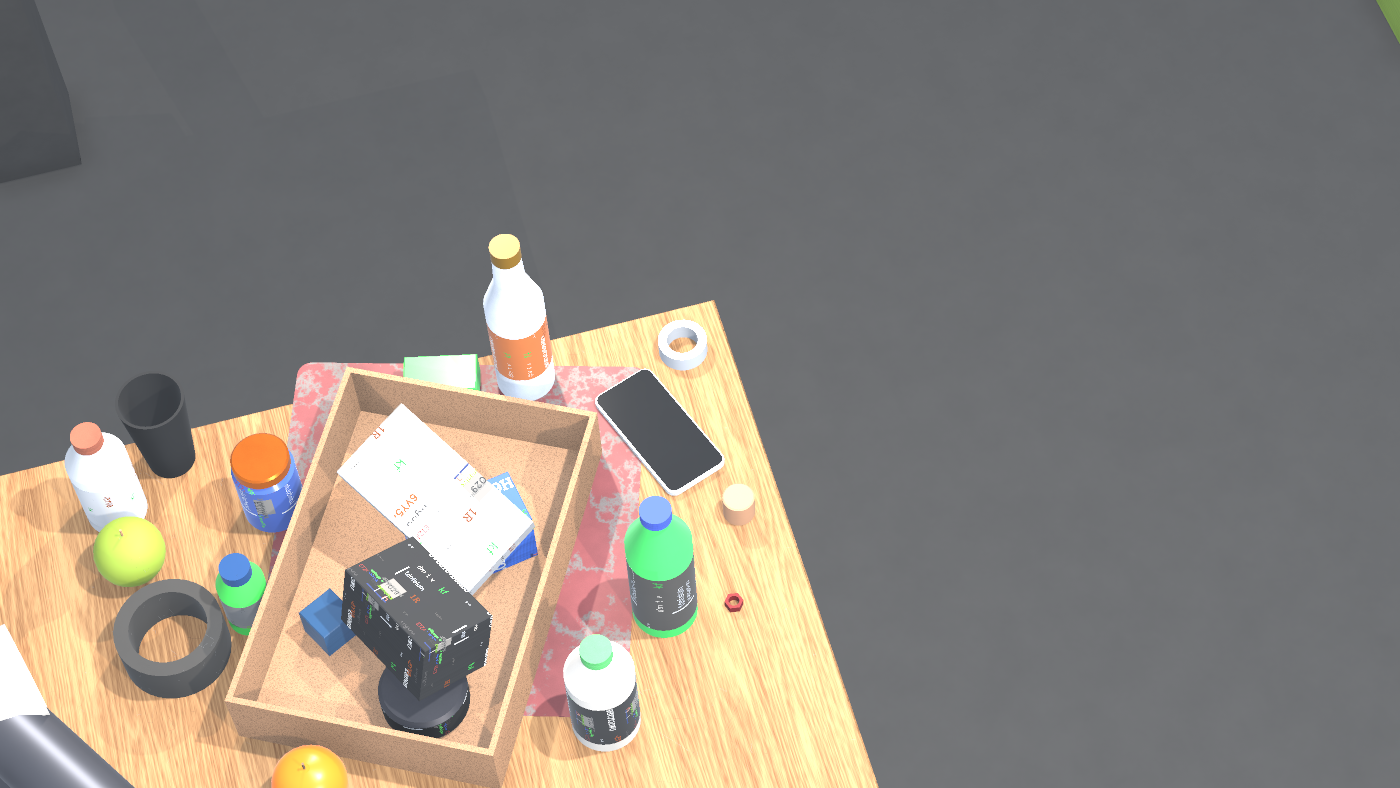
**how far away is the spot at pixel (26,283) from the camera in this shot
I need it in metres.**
3.80 m

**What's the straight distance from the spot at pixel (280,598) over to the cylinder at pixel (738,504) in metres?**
0.45 m

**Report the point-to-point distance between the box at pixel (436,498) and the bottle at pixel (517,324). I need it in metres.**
0.20 m

